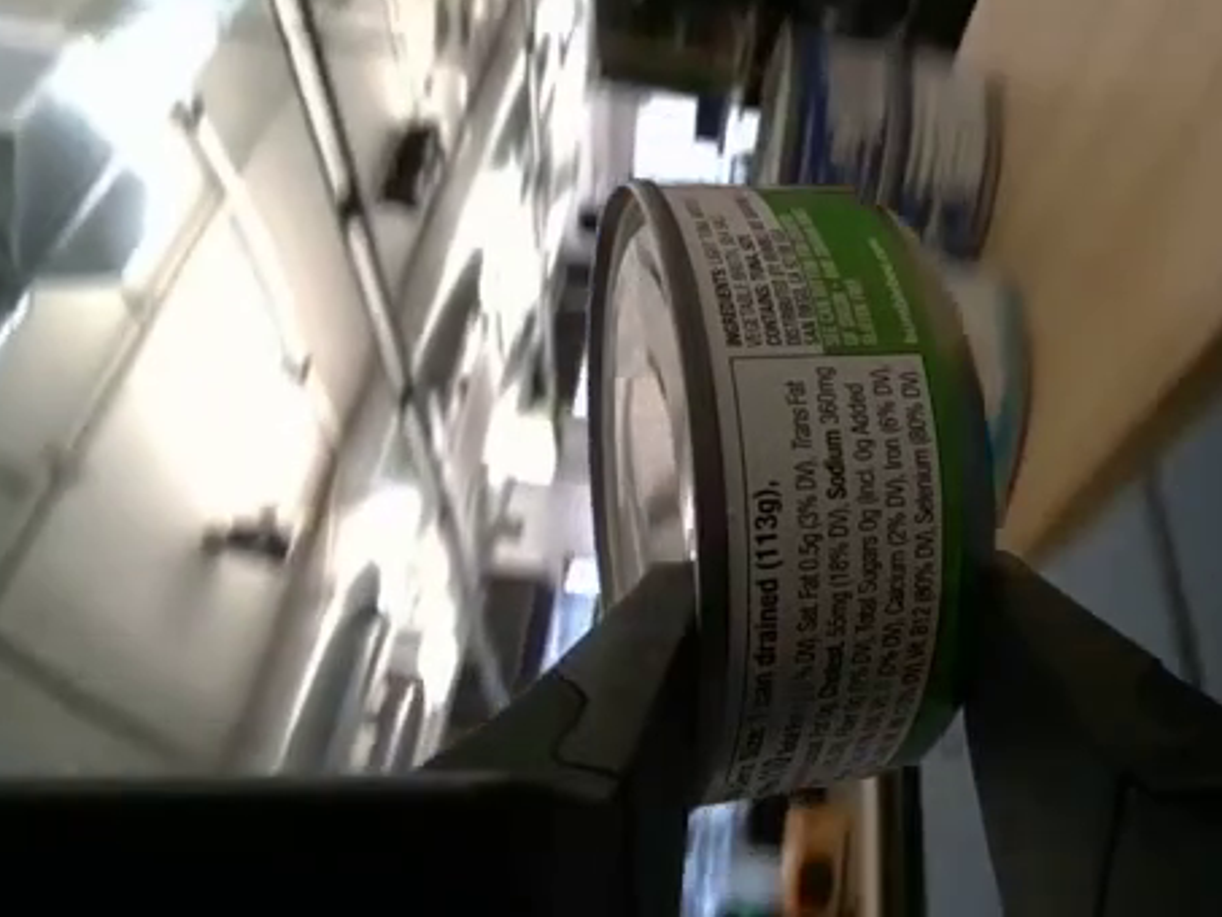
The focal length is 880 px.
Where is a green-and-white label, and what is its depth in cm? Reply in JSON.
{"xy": [829, 365], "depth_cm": 8.9}
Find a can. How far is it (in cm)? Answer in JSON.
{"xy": [789, 443], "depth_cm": 8.7}
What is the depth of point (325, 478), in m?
4.199
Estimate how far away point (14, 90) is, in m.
2.383
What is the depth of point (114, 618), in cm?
320.5
